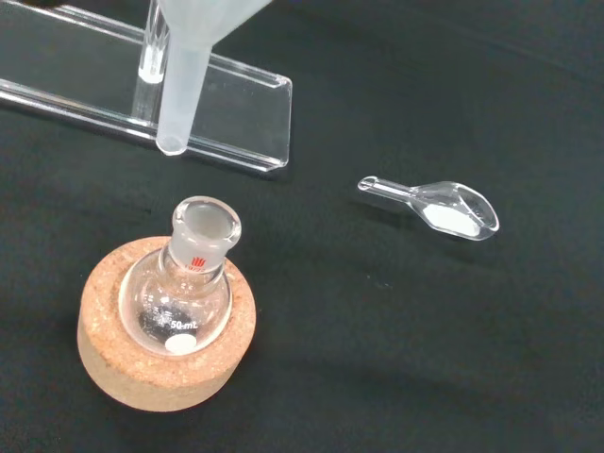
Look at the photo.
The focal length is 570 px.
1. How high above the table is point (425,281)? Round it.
about 0 centimeters
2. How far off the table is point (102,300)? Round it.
about 3 centimeters
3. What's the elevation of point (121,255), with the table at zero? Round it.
about 3 centimeters
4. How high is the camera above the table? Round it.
about 26 centimeters
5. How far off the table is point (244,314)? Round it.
about 3 centimeters
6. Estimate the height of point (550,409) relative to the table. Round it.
about 0 centimeters
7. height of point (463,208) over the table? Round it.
about 2 centimeters
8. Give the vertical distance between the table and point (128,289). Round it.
about 4 centimeters
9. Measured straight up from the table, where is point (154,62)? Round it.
about 2 centimeters
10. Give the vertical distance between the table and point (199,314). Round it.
about 5 centimeters
